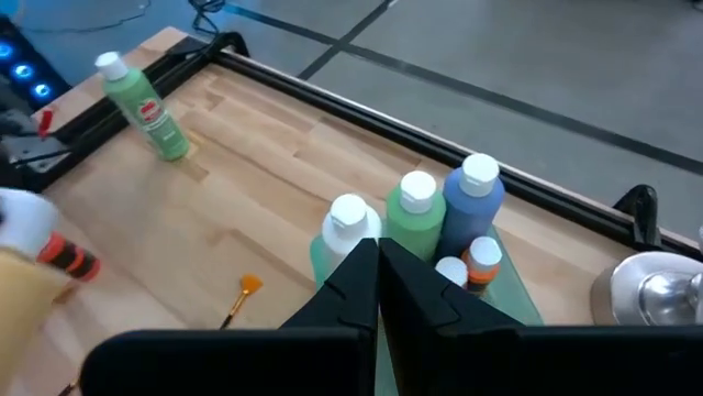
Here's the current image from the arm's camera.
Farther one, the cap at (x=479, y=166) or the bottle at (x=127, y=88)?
bottle

